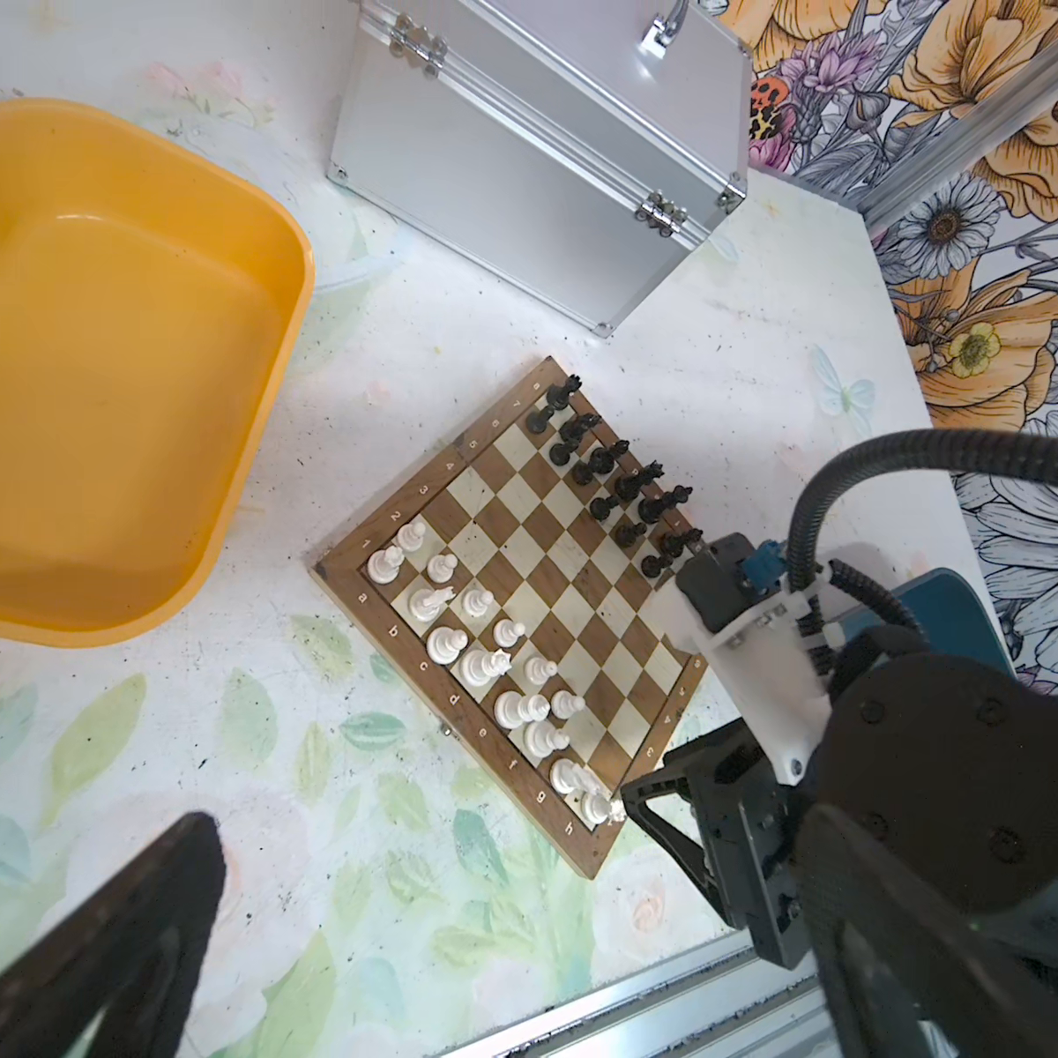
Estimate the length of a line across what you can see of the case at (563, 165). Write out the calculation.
True size ≈ 28.4 cm
Edge pixels: (329, 157), (747, 172)
Apparent size = √((747 - 329)² + (172 - 157)²) = 418 px
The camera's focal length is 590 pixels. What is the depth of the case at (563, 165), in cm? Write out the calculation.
Depth = focal length × true size / apparent size = 590 × 28.4 / 418 = 40.1 cm
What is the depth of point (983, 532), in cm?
75.1
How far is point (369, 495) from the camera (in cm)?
37.8
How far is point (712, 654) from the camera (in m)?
0.26
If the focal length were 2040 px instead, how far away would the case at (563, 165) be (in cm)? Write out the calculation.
Depth = focal length × true size / apparent size = 2040 × 28.4 / 418 = 138.6 cm
